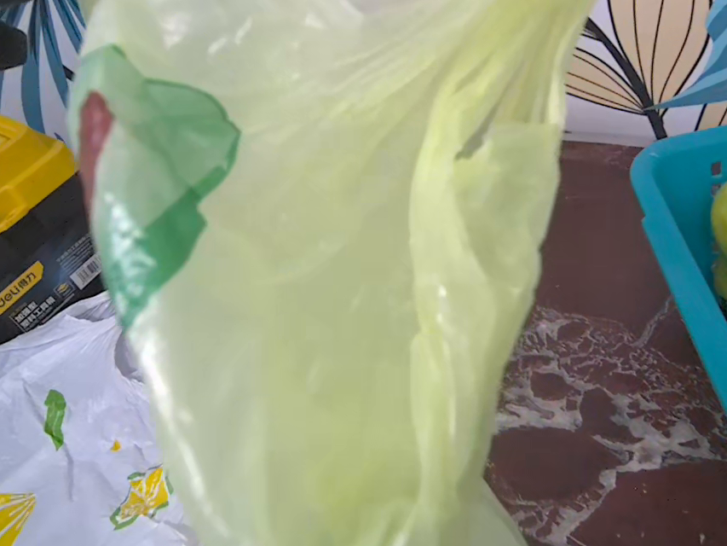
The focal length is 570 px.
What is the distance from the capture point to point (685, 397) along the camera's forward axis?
0.376 m

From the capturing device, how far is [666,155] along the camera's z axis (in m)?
0.365

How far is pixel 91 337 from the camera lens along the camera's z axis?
51.8 cm

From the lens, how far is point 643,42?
501mm

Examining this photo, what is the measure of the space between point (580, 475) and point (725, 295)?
0.145 metres

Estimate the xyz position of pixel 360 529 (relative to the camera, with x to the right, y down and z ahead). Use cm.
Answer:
(-0.1, 3.4, 8.8)

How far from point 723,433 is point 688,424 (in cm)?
1.8

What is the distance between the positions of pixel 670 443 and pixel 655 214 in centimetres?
12.9

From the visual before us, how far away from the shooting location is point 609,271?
0.451 meters

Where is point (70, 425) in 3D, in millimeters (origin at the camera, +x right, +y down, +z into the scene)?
(-241, 114, 478)

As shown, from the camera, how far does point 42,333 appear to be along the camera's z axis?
525 millimetres

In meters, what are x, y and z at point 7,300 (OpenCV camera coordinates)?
(-0.329, 0.022, 0.525)

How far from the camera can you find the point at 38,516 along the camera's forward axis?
16.81 inches

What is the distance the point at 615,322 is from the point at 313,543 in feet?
1.274

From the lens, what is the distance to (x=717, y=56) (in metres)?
0.481

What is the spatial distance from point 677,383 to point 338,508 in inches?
14.27

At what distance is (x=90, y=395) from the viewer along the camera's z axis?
49.0 centimetres
